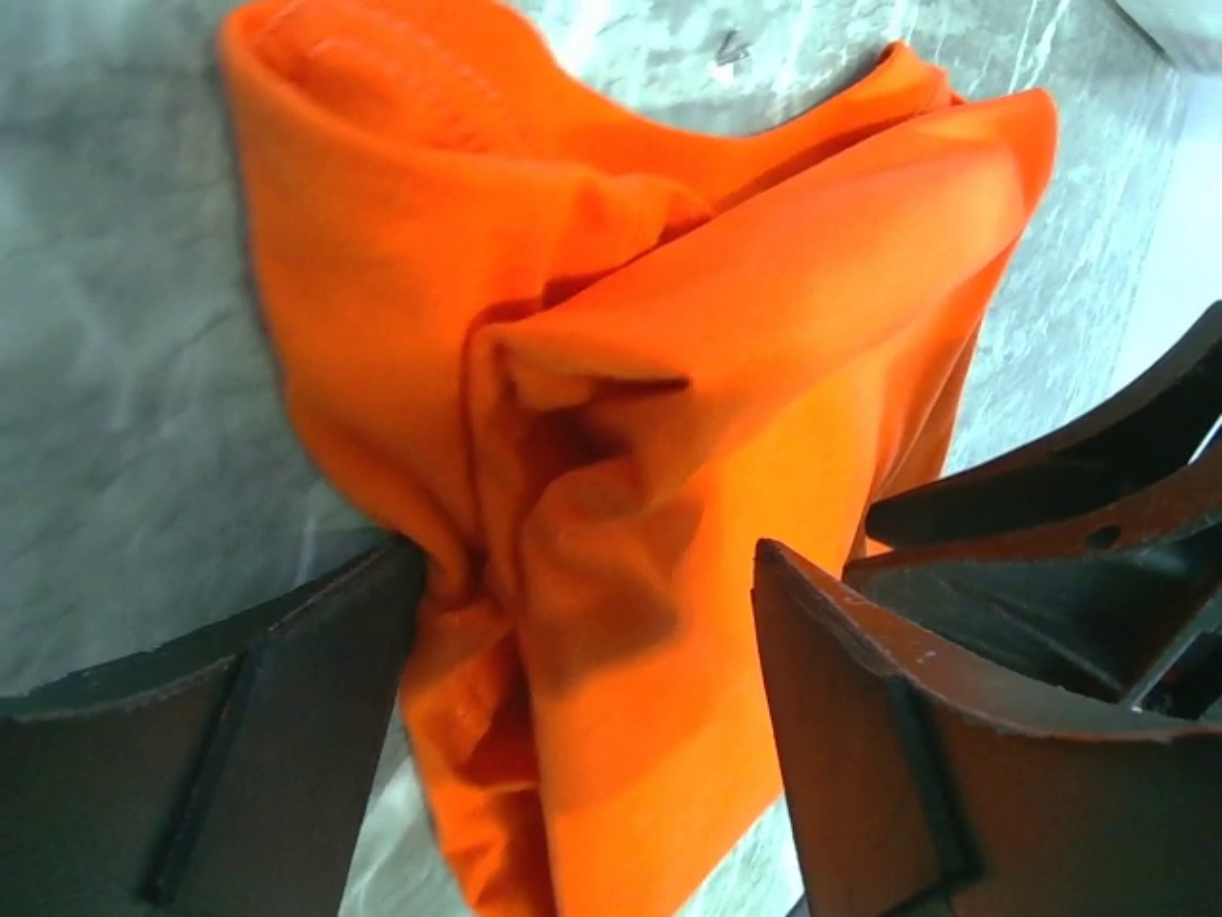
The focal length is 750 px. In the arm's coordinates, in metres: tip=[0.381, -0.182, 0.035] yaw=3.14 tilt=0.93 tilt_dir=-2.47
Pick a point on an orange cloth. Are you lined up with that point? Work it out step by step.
Orange cloth: pixel (596, 348)
Where the gripper would land, going straight down: (578, 552)
Gap right in the image ≈ -0.016 m (measured parallel to the ground, though from here the point appears right of the landing spot)
Gap up in the image ≈ 0.047 m
Image right, in the arm's axes = (cos(yaw), sin(yaw)) = (cos(3.14), sin(3.14)) = (-1.000, 0.002)
Image up, in the arm's axes = (-sin(yaw), cos(yaw)) = (-0.002, -1.000)
Move = gap right · image right + gap up · image up = -0.016 · (-1.000, 0.002) + 0.047 · (-0.002, -1.000) = (0.016, -0.047) m
Goal = tip + move = (0.381, -0.182) + (0.016, -0.047) = (0.397, -0.229) m
Distance to move = √(0.016² + (-0.047)²) = 0.050 m
Lined up (within 0.02 m)? 0.050 ≥ 0.02, so no
